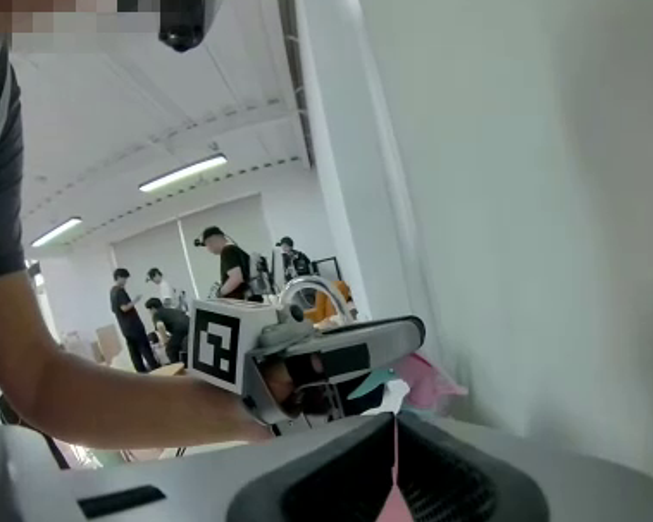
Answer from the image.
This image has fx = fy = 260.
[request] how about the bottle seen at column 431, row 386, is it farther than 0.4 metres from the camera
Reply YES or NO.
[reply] NO
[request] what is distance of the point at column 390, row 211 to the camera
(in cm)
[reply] 72.3 centimetres or so.
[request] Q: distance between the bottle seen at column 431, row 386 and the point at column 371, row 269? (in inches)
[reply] approx 21.4 inches
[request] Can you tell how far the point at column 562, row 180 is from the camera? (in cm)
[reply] It's 19.7 centimetres away.
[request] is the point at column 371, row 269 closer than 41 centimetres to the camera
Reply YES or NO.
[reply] NO
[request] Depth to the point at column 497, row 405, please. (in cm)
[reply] 43.6 centimetres or so.
